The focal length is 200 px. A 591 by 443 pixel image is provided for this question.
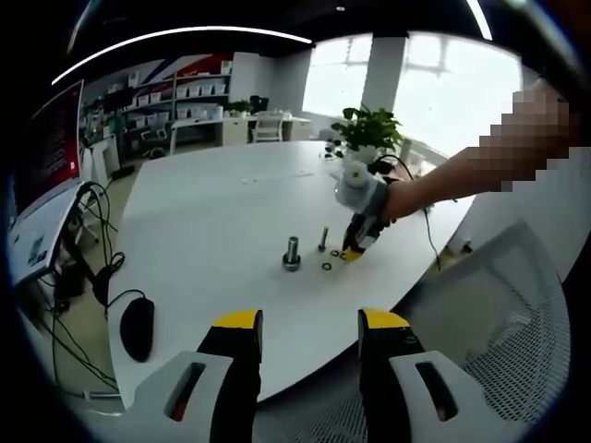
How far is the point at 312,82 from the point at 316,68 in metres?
0.428

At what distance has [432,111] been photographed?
2.212 metres

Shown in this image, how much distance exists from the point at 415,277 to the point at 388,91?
3601mm

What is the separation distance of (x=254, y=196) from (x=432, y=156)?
2.467 metres

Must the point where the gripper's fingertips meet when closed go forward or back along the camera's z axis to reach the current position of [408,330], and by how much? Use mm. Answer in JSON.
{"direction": "back", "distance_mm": 51}

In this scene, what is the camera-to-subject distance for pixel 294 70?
4464 millimetres

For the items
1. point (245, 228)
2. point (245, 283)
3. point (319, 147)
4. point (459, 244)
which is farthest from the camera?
point (459, 244)

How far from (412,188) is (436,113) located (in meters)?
3.136

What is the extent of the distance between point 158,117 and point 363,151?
5.517 metres

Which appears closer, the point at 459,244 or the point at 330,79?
the point at 459,244

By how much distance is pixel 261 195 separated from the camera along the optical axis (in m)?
0.606

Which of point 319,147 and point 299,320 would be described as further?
point 319,147

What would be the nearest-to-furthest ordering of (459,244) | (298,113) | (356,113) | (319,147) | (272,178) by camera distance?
(272,178) → (356,113) → (319,147) → (459,244) → (298,113)

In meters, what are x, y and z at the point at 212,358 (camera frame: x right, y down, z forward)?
(-0.036, 0.052, 0.056)

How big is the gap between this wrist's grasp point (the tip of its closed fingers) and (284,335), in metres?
0.186

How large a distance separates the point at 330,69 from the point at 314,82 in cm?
63.5

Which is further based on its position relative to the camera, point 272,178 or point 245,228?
point 272,178

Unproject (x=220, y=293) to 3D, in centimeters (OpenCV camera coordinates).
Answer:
(-14.9, 12.2, 30.4)

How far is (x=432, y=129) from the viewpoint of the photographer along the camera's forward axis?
7.662 ft

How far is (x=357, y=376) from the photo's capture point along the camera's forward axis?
0.220m

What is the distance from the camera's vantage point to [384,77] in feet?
8.616

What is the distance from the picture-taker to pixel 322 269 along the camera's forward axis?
39.0 cm

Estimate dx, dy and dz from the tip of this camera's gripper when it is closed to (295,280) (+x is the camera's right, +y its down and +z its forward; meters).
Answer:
(-0.017, 0.056, 0.234)

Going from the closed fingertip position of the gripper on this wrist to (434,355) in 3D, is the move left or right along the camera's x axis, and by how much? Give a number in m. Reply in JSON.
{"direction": "right", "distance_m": 0.053}

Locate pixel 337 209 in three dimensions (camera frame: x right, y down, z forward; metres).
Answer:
(0.101, -0.045, 0.604)

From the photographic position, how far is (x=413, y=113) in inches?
98.70

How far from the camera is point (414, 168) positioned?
132.3cm
